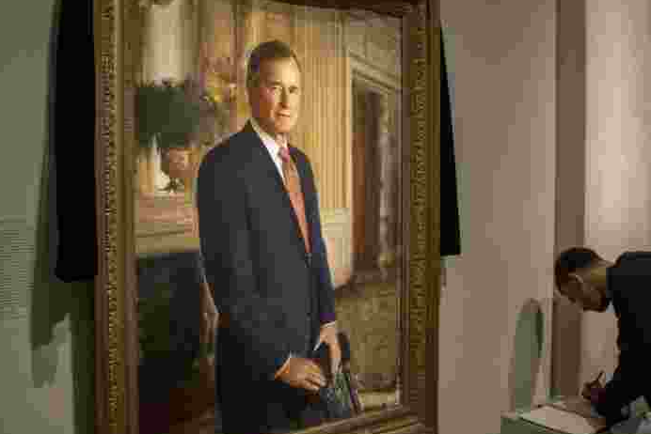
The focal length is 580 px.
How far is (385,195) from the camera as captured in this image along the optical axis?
2.31 metres

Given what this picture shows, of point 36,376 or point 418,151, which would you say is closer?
point 36,376

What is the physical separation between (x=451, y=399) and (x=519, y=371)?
18.9 inches

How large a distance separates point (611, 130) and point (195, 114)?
2.23 meters

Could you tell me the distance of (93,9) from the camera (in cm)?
160

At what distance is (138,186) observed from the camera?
173 cm

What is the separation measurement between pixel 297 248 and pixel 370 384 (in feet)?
2.10

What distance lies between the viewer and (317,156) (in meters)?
2.13

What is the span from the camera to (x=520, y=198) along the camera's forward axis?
285 cm

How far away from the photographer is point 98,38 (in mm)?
1605

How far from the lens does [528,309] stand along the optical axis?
2.90 metres

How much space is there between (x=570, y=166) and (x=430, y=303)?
1.16 m

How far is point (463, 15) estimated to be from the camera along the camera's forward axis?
8.55 feet

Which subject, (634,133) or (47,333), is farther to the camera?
(634,133)

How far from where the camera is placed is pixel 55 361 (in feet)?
5.44

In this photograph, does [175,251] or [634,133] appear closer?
[175,251]

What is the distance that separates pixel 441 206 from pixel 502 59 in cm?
87

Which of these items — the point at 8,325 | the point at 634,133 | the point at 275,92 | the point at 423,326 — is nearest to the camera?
the point at 8,325

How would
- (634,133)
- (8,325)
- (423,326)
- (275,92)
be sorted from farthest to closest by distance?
(634,133), (423,326), (275,92), (8,325)

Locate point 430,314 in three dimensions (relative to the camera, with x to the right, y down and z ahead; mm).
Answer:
(427, 396, 2375)

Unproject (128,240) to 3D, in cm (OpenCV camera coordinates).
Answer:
(-56, 7, 169)

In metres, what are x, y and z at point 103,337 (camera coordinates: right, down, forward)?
(-0.61, 0.33, 1.62)

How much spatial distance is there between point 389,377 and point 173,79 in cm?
139
